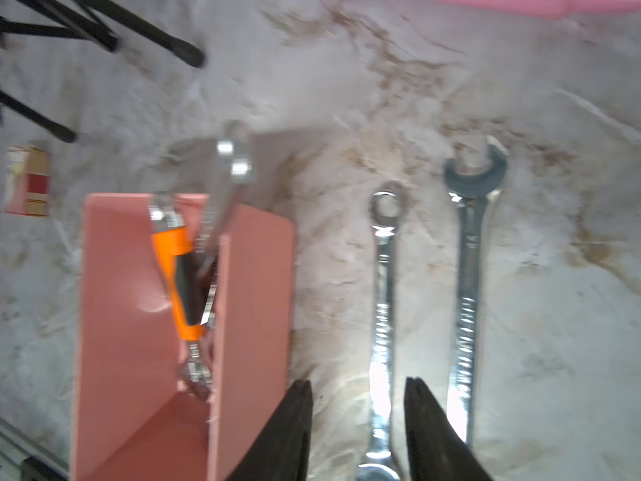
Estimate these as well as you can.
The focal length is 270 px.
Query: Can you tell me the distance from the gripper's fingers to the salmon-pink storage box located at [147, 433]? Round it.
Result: 29cm from the fingertips.
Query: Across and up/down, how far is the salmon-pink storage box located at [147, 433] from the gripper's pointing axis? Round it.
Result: The gripper should go 21cm to the left and 19cm down.
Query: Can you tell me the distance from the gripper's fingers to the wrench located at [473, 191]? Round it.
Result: 15cm from the fingertips.
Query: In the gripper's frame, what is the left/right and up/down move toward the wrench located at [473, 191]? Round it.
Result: Aligning the claw with the wrench located at [473, 191] in the gripper frame takes 8cm to the right and 3cm up.
